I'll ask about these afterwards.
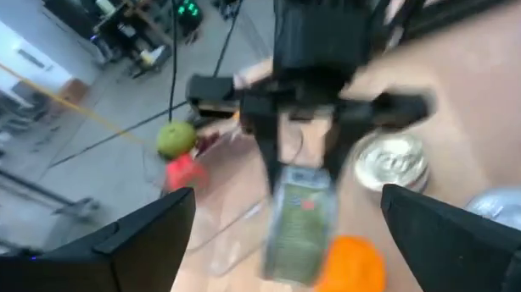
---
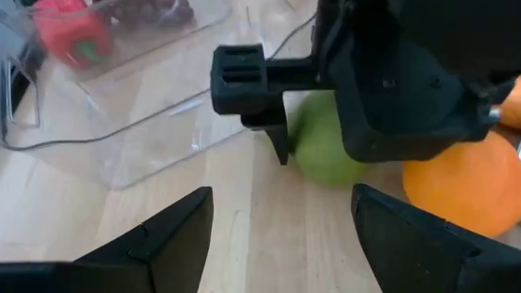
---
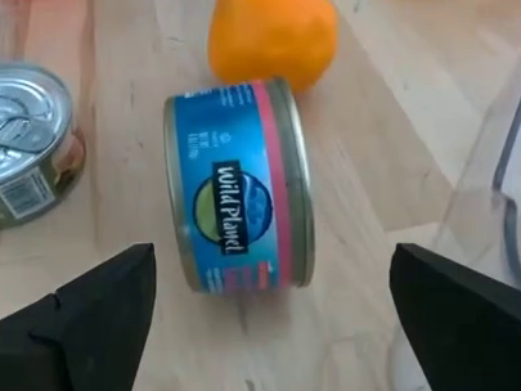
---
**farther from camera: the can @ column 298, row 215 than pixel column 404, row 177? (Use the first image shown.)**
no

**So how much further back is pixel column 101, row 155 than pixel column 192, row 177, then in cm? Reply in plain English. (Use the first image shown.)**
By about 272.9 cm.

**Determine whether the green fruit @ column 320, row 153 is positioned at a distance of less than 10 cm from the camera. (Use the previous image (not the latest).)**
no

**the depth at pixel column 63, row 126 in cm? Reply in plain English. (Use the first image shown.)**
Pixel column 63, row 126 sits about 434.6 cm away.

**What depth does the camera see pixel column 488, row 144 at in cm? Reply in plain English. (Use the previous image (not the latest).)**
The depth is 19.1 cm.

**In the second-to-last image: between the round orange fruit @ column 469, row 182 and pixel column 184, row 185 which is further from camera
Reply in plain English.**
Pixel column 184, row 185 is the farther one.

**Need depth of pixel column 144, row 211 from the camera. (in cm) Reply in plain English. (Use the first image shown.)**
That's 8.1 cm.

